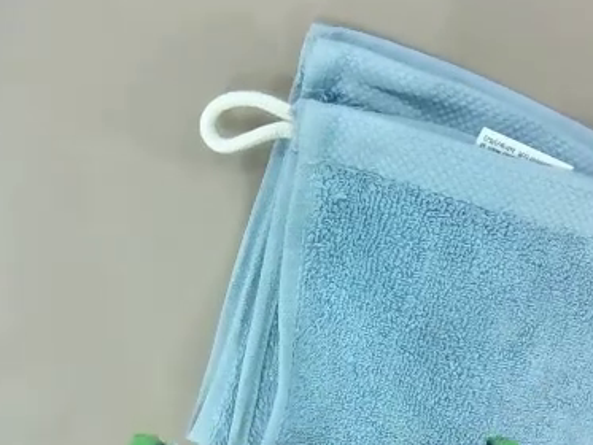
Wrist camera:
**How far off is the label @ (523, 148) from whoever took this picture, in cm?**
17.1

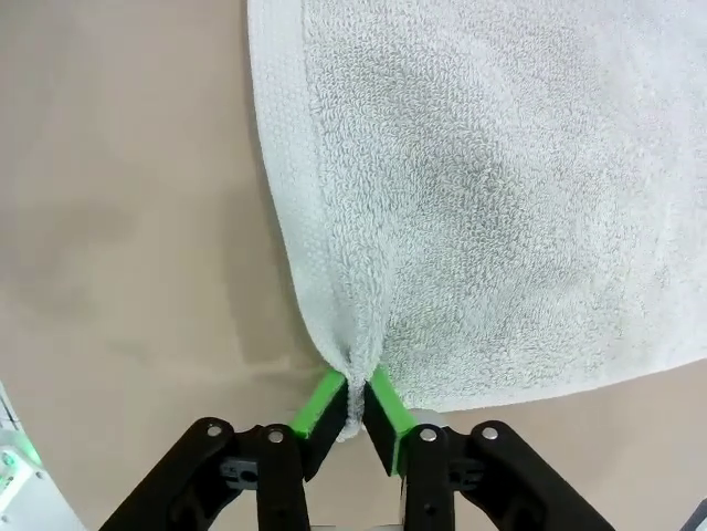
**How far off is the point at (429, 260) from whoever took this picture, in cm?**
13.6

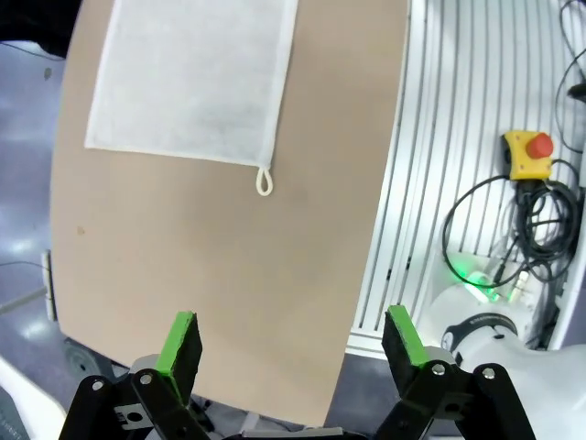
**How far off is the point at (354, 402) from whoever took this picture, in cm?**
147.6

